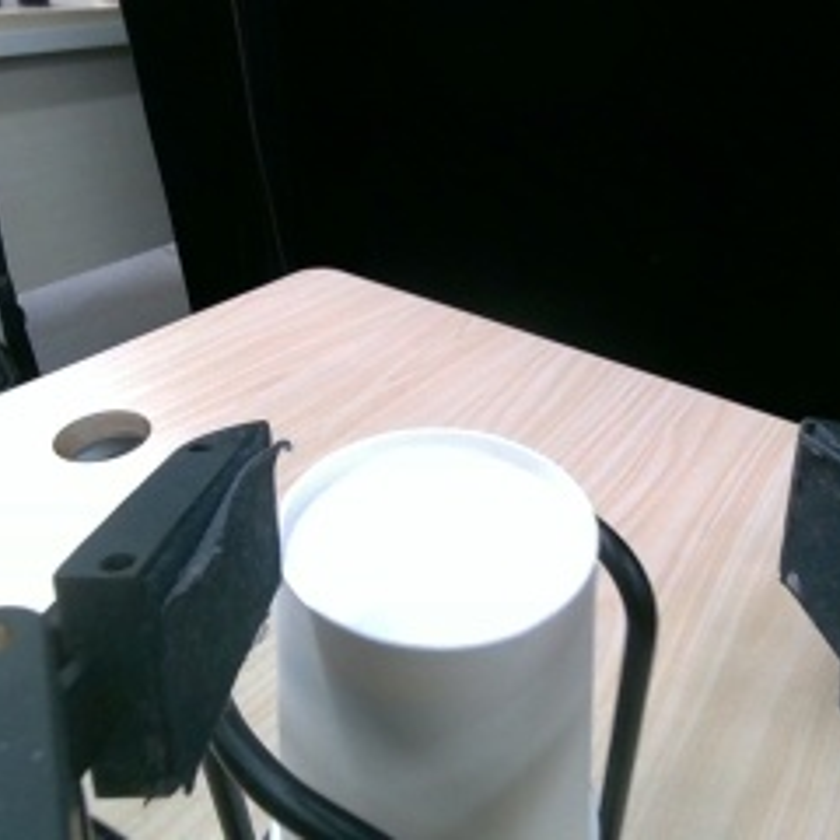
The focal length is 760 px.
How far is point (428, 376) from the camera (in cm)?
47.5
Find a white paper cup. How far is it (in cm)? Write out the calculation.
Location: (439, 526)
Opposite edges: (277, 631), (589, 635)
Size in pixels = sqrt((589 - 277)^2 + (635 - 631)^2) = 312 px
Real size ≈ 5.4 cm
Distance from the camera = focal length * real size / size in pixels = 760 * 5.4 / 312 = 13.2 cm
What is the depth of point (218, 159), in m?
1.385
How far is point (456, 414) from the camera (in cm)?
44.0
